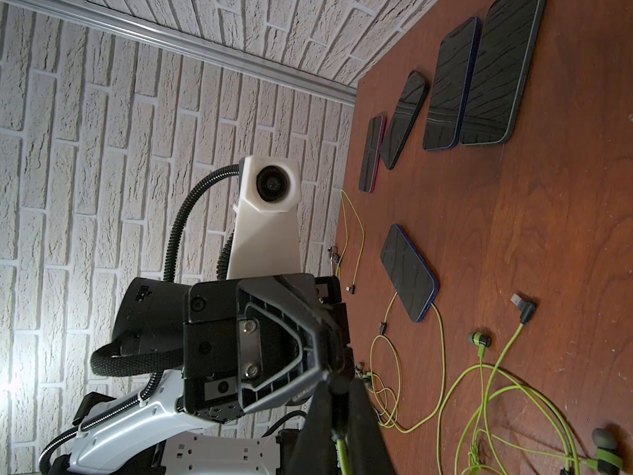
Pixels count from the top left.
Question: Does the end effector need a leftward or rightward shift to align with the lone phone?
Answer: right

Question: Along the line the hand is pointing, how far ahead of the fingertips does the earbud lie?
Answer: 144 millimeters

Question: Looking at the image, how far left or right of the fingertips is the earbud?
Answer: 131 millimeters right

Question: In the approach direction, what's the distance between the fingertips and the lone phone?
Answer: 284 millimeters

